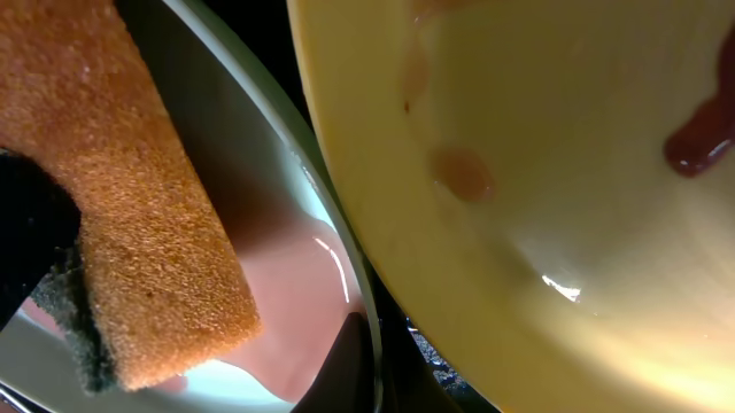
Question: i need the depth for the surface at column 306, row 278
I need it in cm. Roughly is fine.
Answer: That's 9 centimetres.

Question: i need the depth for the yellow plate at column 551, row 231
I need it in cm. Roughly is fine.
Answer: That's 7 centimetres.

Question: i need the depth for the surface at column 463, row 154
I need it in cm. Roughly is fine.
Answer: That's 7 centimetres.

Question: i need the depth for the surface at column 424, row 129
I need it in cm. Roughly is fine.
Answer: That's 6 centimetres.

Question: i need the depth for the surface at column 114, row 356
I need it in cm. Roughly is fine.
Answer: That's 9 centimetres.

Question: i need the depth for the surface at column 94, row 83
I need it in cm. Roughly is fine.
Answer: That's 7 centimetres.

